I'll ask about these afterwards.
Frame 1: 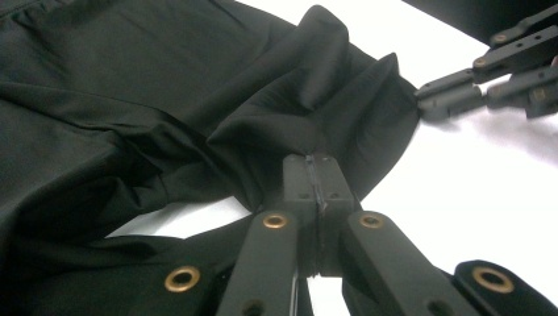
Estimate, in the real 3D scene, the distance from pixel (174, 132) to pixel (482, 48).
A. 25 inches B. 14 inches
B.

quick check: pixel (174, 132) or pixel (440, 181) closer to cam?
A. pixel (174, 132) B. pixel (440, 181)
A.

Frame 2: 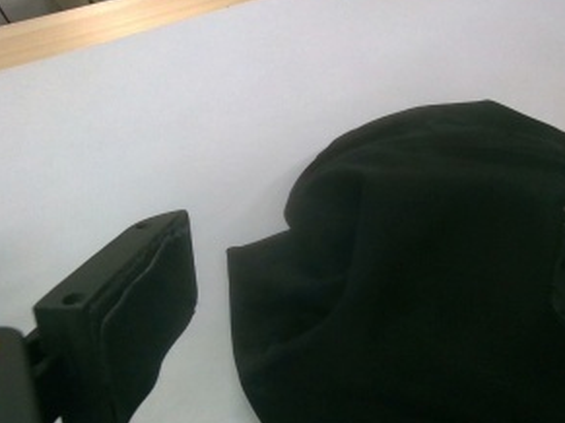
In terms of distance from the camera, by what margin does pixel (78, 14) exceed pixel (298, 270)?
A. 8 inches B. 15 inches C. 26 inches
A.

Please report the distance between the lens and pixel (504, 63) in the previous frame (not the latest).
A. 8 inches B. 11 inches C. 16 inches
A.

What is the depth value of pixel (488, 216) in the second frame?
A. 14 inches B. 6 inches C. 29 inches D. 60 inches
B.

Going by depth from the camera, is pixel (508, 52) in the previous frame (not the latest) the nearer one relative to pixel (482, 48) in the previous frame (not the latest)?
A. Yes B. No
A.

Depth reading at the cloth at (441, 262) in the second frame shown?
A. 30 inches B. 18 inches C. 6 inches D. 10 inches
C.

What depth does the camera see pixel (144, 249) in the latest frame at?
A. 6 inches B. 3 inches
B.

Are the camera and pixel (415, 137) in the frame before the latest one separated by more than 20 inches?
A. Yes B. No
B.

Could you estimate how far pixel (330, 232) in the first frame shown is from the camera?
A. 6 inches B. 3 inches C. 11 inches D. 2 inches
B.

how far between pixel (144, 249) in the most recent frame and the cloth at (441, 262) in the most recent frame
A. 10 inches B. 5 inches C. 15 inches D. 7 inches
B.

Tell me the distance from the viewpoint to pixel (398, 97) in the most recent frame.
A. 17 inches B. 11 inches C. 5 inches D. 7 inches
B.

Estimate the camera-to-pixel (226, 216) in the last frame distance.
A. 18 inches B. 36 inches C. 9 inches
C.

